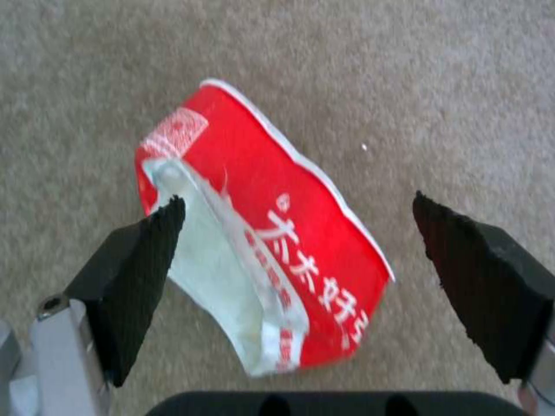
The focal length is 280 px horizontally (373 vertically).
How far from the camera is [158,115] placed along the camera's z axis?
19.7 centimetres

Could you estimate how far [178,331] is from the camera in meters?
0.169

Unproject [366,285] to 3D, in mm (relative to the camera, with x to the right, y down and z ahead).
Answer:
(53, 35, 167)

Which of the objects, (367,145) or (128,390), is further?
(367,145)

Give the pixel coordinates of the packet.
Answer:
(272, 243)

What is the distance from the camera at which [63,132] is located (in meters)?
0.184

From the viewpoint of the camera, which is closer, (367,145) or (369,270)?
(369,270)

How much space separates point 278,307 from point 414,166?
0.504 ft

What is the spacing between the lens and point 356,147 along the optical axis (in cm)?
21.6

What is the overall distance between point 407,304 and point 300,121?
125mm

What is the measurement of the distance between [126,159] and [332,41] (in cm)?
17.4

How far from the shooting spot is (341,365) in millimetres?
179

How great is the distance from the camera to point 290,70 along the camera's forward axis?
8.75 inches

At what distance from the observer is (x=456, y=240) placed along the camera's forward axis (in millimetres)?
98

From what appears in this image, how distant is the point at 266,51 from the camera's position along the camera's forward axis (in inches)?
8.76

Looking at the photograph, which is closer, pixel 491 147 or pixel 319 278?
pixel 319 278

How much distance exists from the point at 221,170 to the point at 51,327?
0.107 meters

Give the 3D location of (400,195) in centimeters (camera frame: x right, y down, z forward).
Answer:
(9.4, -0.8, 21.4)
